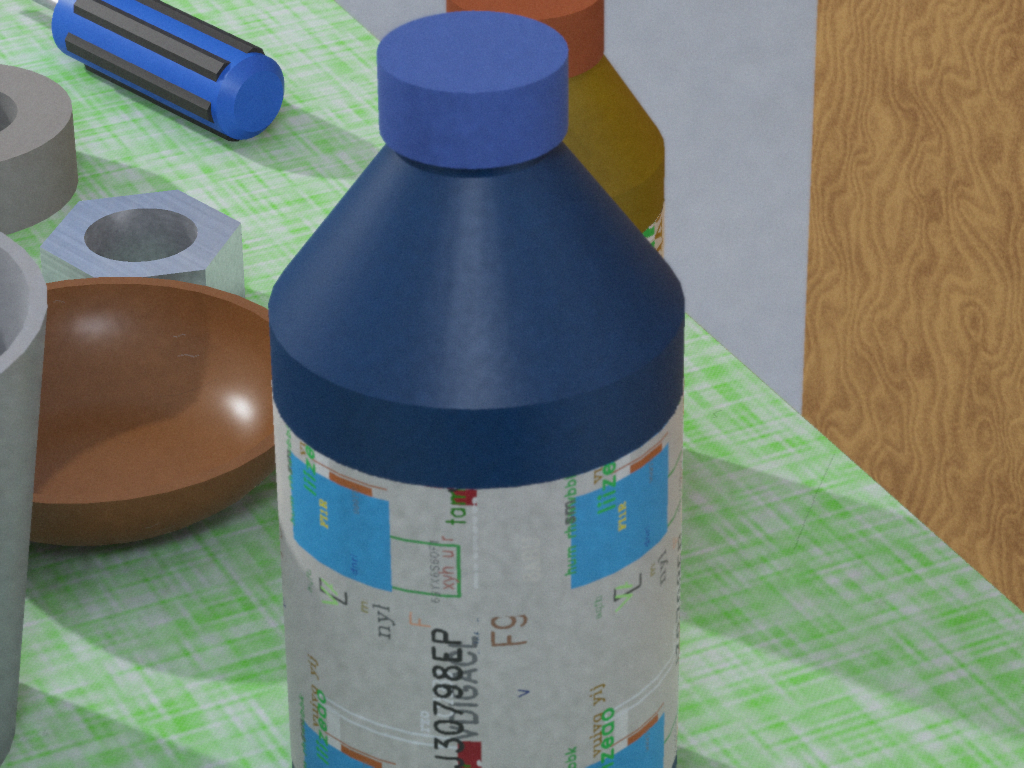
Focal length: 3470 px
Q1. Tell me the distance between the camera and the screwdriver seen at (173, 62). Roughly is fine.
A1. About 0.84 m.

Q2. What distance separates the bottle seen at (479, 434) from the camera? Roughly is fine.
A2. About 0.54 m.

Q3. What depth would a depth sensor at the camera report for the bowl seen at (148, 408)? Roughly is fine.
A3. About 0.73 m.

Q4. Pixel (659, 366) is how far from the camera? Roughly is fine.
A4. About 0.55 m.

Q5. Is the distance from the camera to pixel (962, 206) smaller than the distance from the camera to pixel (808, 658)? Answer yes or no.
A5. No.

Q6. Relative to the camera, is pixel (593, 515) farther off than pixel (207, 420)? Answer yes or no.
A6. No.

